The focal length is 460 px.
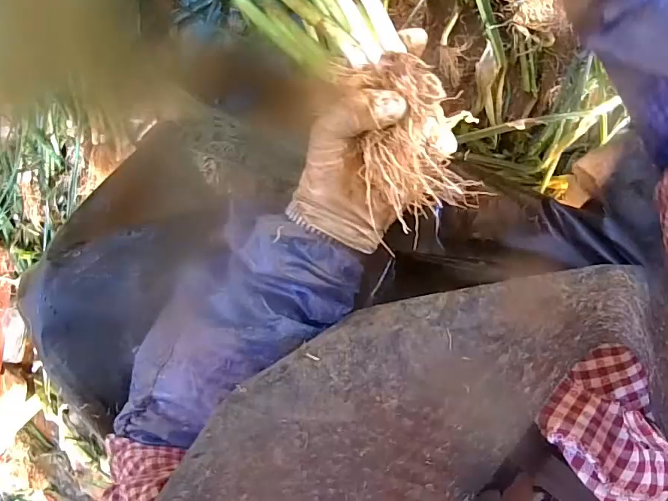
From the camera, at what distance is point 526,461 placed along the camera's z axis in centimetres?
16.6

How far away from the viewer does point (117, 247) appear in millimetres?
356

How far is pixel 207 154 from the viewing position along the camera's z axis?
0.667m

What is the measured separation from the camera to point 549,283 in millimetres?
238

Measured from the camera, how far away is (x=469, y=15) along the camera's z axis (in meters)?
0.544

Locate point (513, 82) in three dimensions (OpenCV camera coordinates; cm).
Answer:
(24.3, -23.1, 56.9)

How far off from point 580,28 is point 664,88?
0.091 meters

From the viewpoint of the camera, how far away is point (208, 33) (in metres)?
0.586

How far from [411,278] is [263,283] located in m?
0.149

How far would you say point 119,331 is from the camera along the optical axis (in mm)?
333

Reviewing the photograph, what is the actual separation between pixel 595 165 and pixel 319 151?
0.307 m

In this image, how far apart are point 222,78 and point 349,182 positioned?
40.3cm

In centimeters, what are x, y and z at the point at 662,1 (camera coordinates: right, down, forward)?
(24.5, -19.0, 24.8)

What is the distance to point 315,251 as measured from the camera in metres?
0.307

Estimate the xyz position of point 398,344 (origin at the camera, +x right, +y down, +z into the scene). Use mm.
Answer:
(33, 49, 237)

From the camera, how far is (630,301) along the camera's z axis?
0.166 metres
